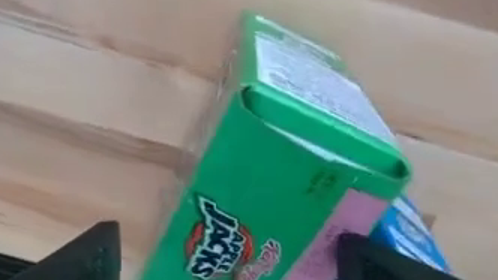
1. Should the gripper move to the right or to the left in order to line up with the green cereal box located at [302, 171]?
Right
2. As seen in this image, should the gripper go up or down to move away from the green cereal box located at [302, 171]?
Down
